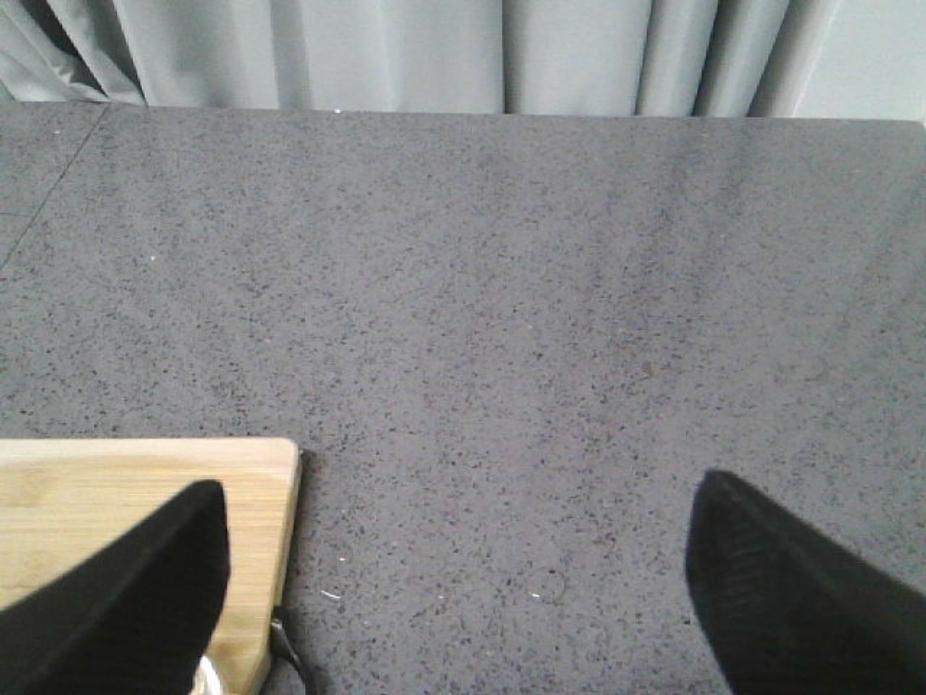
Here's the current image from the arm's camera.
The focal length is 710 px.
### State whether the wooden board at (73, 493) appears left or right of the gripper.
left

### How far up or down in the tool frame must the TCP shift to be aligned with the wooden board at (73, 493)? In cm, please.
down by 11.0 centimeters

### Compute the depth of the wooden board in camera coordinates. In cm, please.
32.3 centimeters

